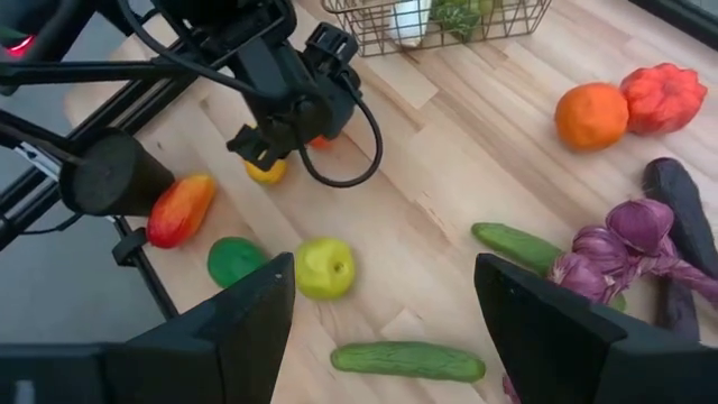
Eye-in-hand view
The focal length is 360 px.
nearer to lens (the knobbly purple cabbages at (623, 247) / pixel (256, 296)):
Pixel (256, 296)
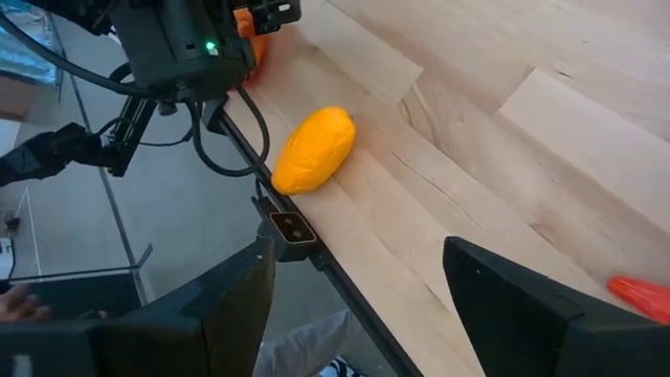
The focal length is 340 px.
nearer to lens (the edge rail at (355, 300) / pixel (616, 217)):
Pixel (616, 217)
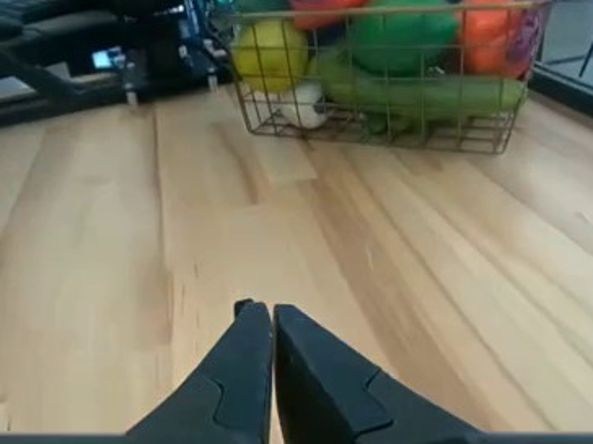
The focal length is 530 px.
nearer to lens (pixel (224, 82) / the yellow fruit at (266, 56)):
The yellow fruit at (266, 56)
